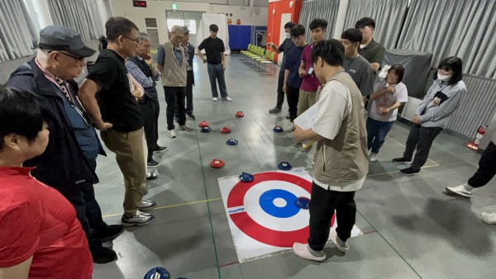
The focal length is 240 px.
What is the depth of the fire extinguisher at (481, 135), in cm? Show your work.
Edge pixels: (484, 125), (475, 144)
Physical size ≈ 33.7 cm
Size in the image = √((484 - 475)² + (144 - 125)²) = 21 px
Distance from the camera = focal length · physical size / size in the image = 240 · 33.7 / 21 = 385.1 cm
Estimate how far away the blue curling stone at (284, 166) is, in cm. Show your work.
Edge pixels: (277, 166), (292, 166)
Physical size ≈ 20.2 cm
Size in the image = 292 - 277 = 15 px
Distance from the camera = focal length · physical size / size in the image = 240 · 20.2 / 15 = 323.2 cm
